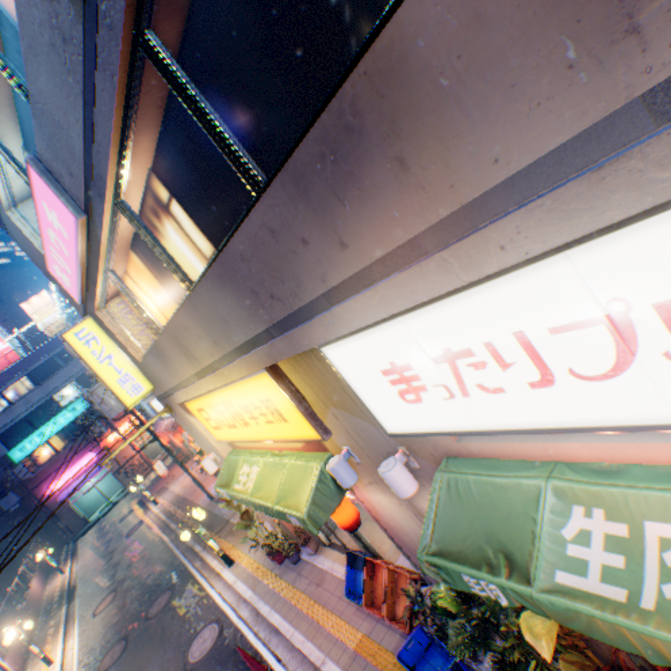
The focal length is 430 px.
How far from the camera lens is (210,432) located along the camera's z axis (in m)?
10.9

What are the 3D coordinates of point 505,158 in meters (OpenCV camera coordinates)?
(0.81, -0.85, 2.21)

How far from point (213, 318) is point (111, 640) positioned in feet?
54.0

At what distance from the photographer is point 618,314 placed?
97.6 inches

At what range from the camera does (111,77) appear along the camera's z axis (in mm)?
3781

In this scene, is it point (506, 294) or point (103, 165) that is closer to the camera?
point (506, 294)

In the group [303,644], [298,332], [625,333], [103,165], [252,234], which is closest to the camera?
[625,333]

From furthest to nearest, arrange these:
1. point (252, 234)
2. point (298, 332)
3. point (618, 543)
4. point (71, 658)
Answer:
1. point (71, 658)
2. point (298, 332)
3. point (252, 234)
4. point (618, 543)

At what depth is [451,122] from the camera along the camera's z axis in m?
2.26

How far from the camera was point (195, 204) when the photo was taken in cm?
552

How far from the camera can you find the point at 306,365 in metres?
5.52

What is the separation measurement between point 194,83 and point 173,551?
19956 mm

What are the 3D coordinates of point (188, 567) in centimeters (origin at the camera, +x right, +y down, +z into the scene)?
(-580, 912, 1624)

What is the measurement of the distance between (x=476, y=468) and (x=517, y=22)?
3576 millimetres

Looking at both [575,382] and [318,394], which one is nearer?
[575,382]

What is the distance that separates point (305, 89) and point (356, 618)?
30.1 ft

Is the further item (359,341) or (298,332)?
(298,332)

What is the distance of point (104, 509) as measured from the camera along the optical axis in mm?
38863

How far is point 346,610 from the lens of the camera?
8.89m

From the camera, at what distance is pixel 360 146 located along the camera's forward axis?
8.74 ft

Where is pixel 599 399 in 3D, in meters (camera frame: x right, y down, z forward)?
(1.66, 0.41, 2.89)

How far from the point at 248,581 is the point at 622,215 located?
1337 cm

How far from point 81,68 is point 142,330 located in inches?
296
